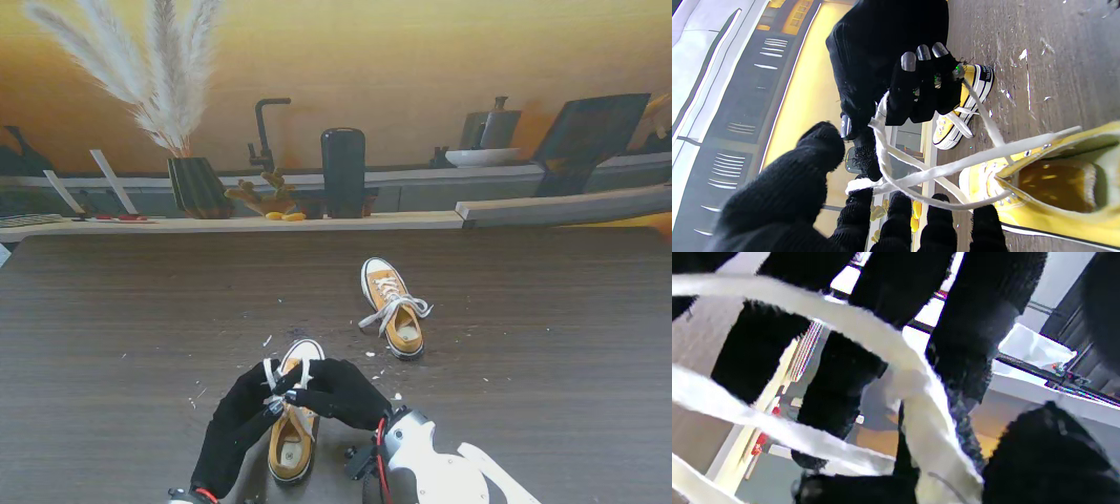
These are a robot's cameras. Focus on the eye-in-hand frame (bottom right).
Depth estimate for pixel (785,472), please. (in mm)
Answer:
Looks like 624 millimetres.
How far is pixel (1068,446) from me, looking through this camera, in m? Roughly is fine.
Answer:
0.08 metres from the camera.
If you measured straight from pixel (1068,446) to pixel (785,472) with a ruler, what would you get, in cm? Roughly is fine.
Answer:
Roughly 58 centimetres.
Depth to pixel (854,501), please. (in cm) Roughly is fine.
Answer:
Maybe 7 centimetres.
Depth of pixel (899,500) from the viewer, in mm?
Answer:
Estimated at 72 millimetres.
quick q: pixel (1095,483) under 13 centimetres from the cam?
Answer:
yes
